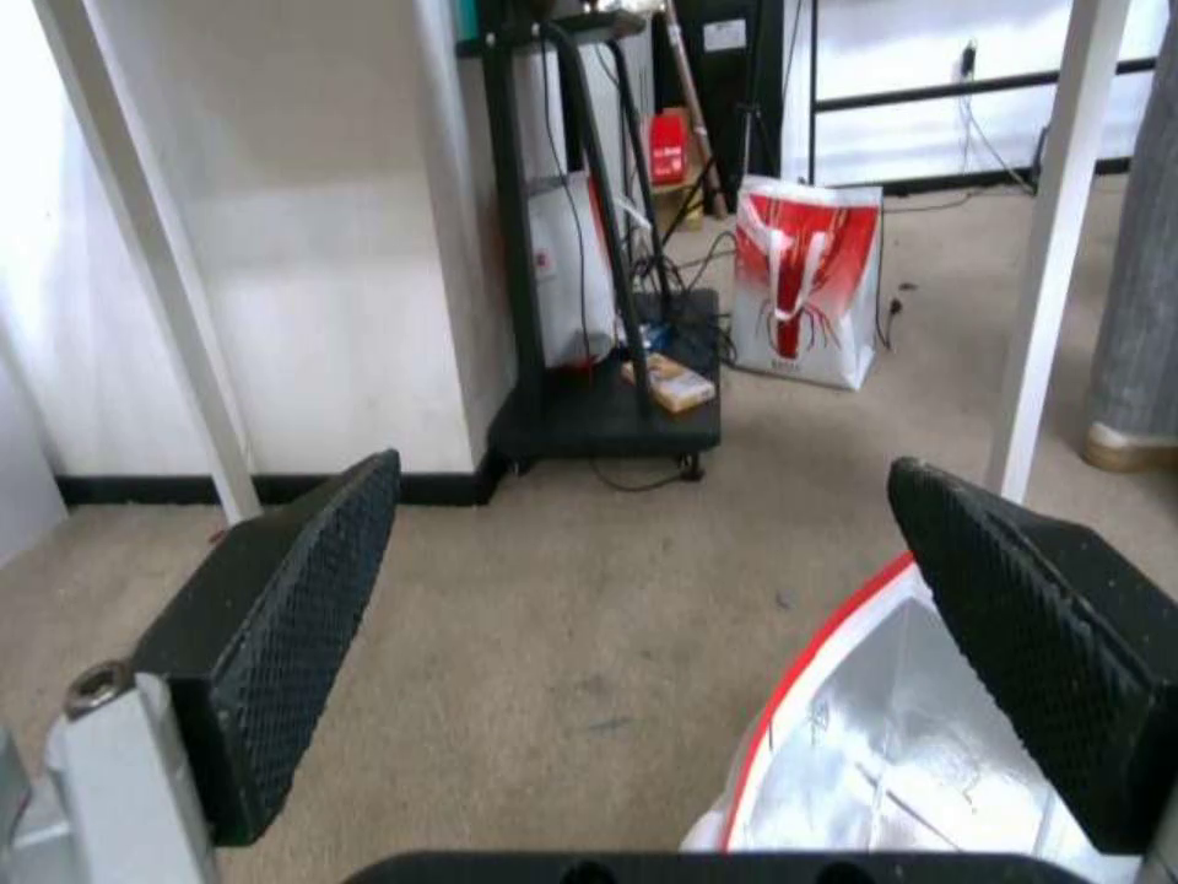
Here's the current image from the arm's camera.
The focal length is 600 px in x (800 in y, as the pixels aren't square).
[request] Find the distance between the black wheeled stand and the camera.
[reply] Roughly 112.6 centimeters.
[request] Planning a pinch grasp on the bag near (808, 241): how wide is it?
[reply] Probably around 28.8 centimeters.
[request] what is distance of the bag near (808, 241) to the camera
[reply] The camera is 119.3 centimeters from the bag near (808, 241).
